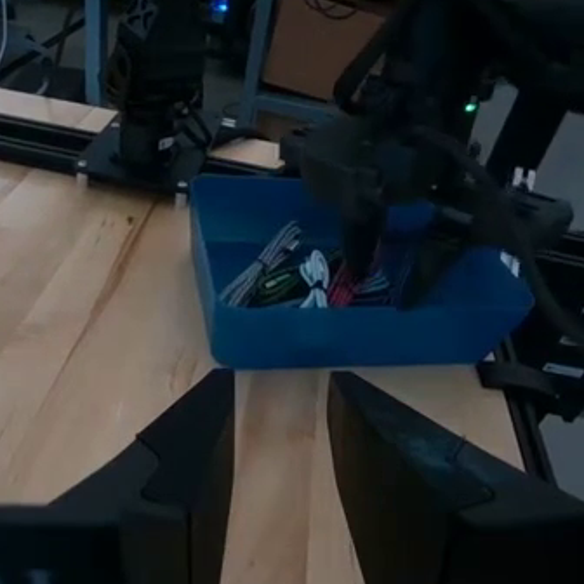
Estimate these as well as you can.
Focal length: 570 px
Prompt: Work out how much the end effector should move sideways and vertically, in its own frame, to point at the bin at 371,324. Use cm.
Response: It's 9.0 centimeters right and 10.1 centimeters down in the gripper's frame.

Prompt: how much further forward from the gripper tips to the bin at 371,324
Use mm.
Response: About 288 millimeters, forward only.

